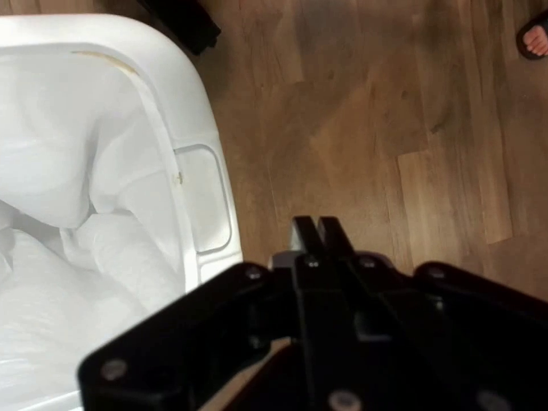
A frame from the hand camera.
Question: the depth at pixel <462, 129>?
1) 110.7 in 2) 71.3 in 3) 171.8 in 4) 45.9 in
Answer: 4

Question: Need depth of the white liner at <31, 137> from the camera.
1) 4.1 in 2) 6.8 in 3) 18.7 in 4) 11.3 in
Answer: 4

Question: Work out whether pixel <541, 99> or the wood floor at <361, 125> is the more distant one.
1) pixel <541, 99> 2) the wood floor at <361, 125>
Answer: 1

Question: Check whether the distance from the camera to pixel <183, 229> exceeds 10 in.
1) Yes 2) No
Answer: 1

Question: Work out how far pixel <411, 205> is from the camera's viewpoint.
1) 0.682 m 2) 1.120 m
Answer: 2

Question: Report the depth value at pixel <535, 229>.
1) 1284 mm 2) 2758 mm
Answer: 1

